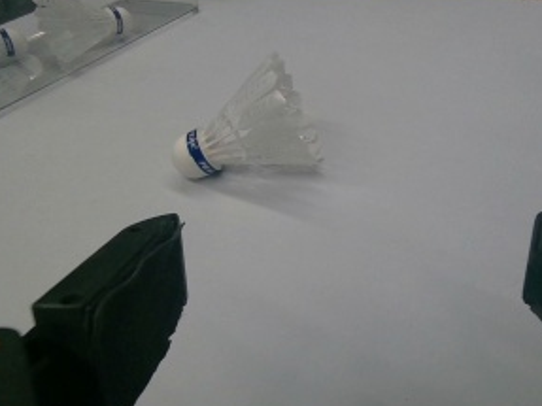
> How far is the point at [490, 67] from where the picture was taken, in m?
It's roughly 0.274m from the lens.
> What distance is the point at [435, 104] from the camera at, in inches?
Around 9.9in.
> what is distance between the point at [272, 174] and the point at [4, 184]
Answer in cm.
Around 17.6cm, point to point.
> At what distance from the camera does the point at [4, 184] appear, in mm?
It's roughly 281mm from the lens.
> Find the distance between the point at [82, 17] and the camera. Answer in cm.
The depth is 40.3cm.
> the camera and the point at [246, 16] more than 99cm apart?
No
